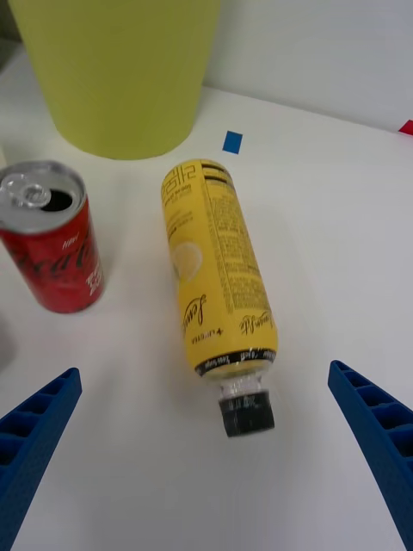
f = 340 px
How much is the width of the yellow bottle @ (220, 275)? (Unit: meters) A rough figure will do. Approximately 0.06 meters
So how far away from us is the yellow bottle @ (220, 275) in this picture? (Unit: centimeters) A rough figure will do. Approximately 22 centimeters
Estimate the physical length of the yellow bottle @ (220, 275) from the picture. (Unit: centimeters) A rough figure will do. Approximately 20 centimeters
